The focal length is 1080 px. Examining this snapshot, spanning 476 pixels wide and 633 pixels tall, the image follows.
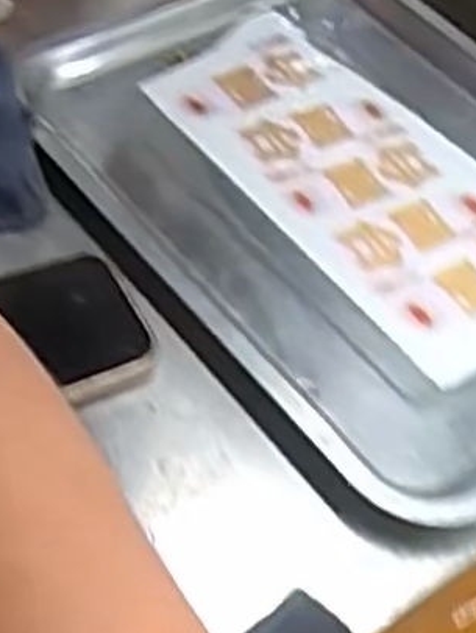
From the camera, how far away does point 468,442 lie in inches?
19.00

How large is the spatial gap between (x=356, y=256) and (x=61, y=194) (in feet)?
0.500

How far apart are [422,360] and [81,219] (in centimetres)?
18.0

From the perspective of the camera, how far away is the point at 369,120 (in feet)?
2.024

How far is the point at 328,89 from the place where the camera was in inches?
24.92

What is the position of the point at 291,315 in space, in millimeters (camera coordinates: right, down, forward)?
(26, 0, 527)

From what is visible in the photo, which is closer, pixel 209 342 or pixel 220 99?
pixel 209 342

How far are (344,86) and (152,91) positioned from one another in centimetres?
11.4

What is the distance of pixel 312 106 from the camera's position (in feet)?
2.046

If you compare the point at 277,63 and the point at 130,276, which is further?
the point at 277,63

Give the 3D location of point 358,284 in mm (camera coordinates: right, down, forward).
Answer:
(60, -16, 541)

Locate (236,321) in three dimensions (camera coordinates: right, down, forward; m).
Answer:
(-0.001, 0.003, 0.505)

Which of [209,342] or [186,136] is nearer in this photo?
[209,342]

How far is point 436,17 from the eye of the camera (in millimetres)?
665

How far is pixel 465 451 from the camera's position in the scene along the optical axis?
47.9 cm

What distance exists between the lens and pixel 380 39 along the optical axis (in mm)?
669

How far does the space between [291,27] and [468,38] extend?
0.353 feet

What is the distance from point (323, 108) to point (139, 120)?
106mm

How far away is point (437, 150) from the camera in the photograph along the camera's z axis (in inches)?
24.09

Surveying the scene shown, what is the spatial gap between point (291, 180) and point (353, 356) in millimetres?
119

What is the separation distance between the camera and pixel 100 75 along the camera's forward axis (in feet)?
2.009
